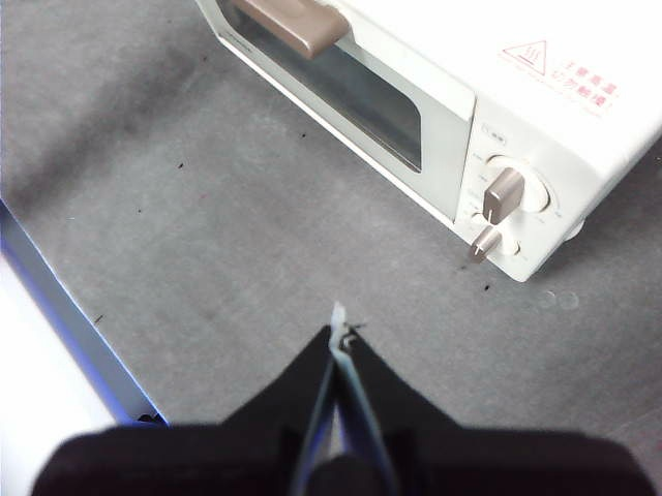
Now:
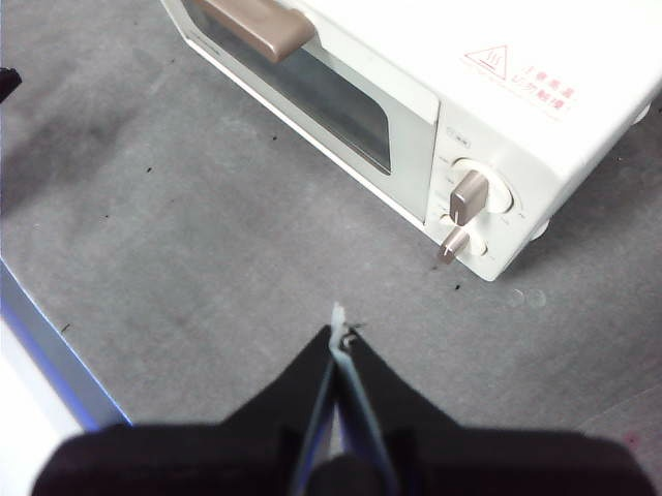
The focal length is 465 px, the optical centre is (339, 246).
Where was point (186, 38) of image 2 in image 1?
[219, 36]
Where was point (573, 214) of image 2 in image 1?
[609, 215]
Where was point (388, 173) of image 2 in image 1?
[418, 170]
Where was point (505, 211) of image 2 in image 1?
[541, 210]
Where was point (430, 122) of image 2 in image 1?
[465, 119]
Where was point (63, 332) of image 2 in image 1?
[96, 323]
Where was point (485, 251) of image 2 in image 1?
[518, 251]
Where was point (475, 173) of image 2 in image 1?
[510, 170]
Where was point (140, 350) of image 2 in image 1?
[170, 343]
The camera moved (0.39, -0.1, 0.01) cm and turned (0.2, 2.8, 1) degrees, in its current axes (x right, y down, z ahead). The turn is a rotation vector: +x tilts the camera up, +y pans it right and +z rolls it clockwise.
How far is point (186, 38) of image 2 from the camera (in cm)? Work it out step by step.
Same point in image 1: (219, 36)
Lens distortion: small
Corrected for the turn = (219, 36) rotated by (-0.2, -2.8, -1) degrees = (191, 37)
Shift in x = 191 - 186 = 5 px, too small to triangulate
Depth by eye: about 43.8 cm
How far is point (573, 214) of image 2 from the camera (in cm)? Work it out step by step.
Same point in image 1: (609, 215)
Lens distortion: small
Corrected for the turn = (609, 215) rotated by (-0.2, -2.8, -1) degrees = (579, 213)
Shift in x = 579 - 573 = 6 px, too small to triangulate
Depth by eye: about 38.2 cm
